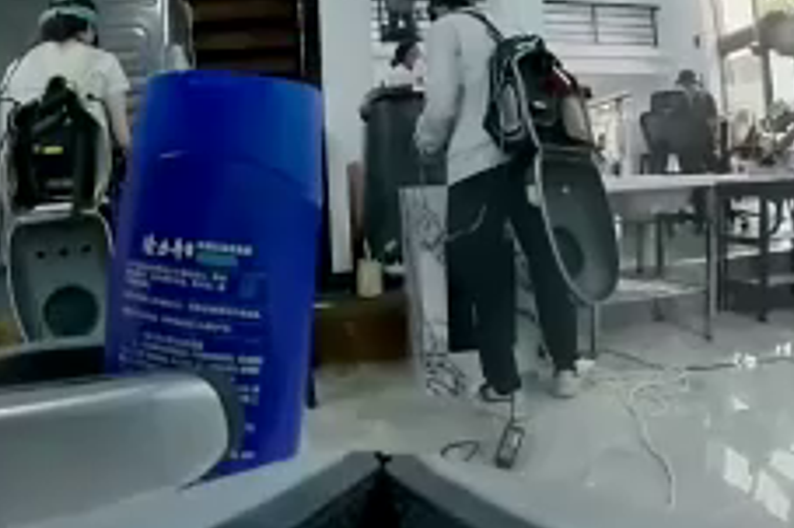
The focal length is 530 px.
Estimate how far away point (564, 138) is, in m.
1.538
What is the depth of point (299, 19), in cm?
376.4
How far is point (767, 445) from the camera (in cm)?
128.5
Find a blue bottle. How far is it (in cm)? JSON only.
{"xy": [215, 257], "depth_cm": 12.8}
